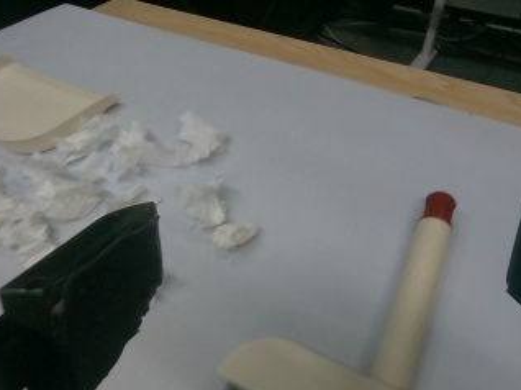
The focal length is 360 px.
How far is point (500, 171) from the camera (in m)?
0.301
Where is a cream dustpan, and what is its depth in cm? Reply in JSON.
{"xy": [17, 108], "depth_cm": 35.7}
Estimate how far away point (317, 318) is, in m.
0.219
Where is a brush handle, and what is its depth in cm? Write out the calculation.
Position in the image: (400, 344)
Edges: (399, 284), (432, 294)
Span in the image = sqrt((432 - 399)^2 + (294 - 284)^2) = 34 px
Real span: about 2.0 cm
Depth = focal length * real span / span in the image = 360 * 2.0 / 34 = 21.2 cm
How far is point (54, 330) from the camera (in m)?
0.055
